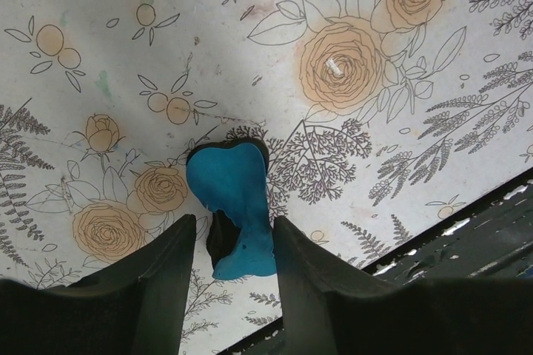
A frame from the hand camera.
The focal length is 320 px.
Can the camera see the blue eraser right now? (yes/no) yes
